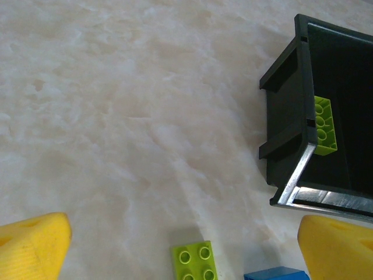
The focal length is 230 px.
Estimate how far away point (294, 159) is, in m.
0.181
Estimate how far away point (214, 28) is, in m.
0.308
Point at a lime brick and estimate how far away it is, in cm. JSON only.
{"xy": [194, 260], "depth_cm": 17.6}
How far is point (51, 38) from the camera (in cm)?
25.4
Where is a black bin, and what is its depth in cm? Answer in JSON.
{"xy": [285, 110], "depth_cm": 22.3}
